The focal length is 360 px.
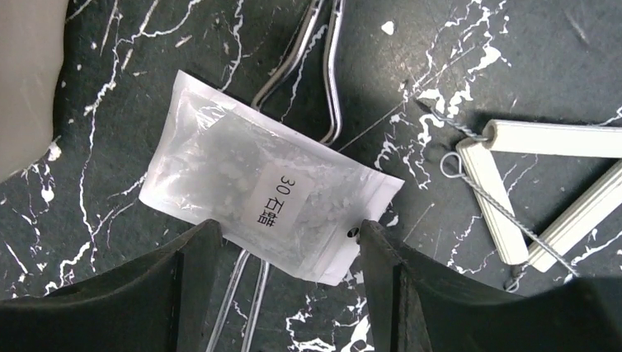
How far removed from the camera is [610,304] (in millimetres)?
33

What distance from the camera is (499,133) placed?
0.12m

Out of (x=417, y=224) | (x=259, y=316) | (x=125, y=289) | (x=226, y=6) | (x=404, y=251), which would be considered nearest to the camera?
(x=125, y=289)

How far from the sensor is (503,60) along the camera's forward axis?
0.13m

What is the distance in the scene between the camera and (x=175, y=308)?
95 mm

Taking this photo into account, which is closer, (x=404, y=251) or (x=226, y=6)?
(x=404, y=251)

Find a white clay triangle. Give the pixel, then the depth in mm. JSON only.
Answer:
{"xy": [550, 182], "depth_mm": 140}

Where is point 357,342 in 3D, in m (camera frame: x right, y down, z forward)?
(0.023, 0.082, 0.174)

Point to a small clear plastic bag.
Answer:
[266, 185]

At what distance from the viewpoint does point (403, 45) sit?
0.13 metres

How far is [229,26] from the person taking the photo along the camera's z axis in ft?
0.43

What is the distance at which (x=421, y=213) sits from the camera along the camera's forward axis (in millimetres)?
149

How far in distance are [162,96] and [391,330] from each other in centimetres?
11.7

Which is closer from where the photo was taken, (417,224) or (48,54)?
(48,54)

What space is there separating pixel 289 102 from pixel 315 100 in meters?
0.01

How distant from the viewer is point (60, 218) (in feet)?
0.54

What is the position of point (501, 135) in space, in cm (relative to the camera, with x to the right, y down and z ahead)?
(6.4, -1.3, 12.0)

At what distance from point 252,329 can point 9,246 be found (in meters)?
0.13
